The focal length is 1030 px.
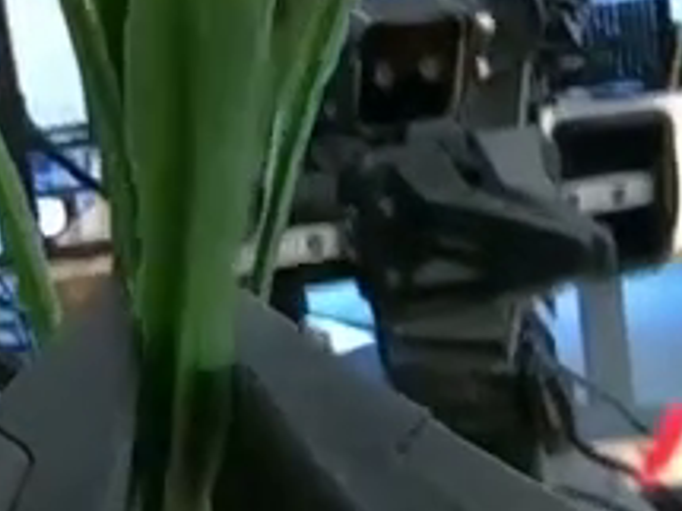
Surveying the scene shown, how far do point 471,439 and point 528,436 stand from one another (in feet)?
0.10

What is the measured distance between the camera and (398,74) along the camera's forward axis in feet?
1.30

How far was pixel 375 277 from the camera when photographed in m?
0.36

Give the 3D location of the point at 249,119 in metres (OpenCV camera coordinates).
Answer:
(-0.009, -0.013, 0.099)

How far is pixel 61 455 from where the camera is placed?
6.9 centimetres

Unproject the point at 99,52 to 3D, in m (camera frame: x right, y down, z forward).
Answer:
(-0.023, -0.020, 0.098)

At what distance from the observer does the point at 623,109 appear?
0.42 meters

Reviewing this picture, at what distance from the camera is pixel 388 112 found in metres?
0.40

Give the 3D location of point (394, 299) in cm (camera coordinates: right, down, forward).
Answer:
(1.6, 1.4, 36.6)

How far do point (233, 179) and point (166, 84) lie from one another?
0.44 inches

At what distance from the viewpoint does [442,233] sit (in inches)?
13.79

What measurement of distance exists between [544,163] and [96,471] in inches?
13.24

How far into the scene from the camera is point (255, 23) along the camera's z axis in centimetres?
9.7

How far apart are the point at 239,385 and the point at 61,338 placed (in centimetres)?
1.6

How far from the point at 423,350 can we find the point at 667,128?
213 mm

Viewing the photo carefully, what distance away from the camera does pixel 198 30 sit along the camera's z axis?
0.310ft

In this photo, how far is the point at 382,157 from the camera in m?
0.36
